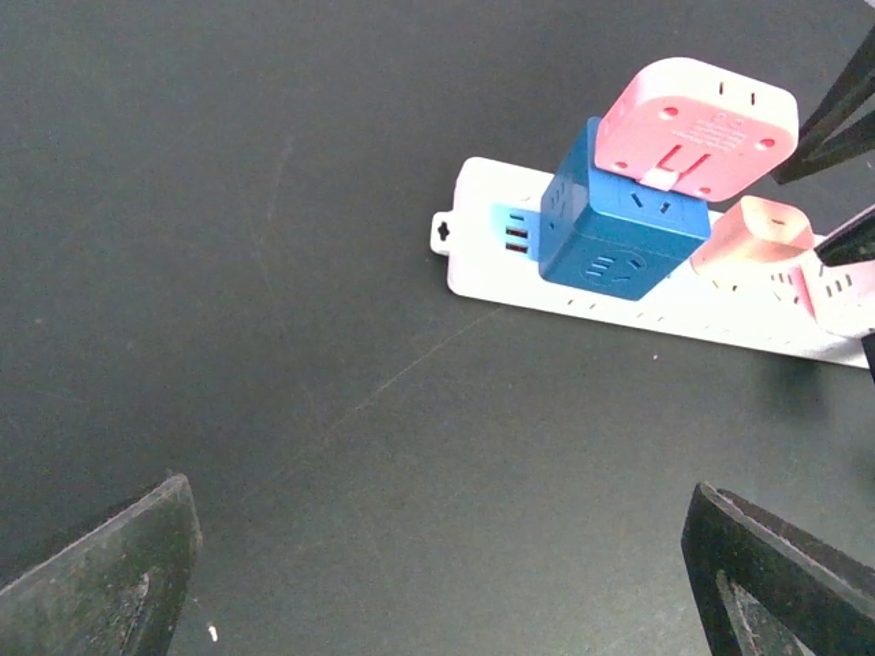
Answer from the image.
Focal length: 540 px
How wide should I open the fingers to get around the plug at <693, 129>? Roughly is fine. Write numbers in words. Seven centimetres.
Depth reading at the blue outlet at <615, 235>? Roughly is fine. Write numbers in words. Twenty-four centimetres.
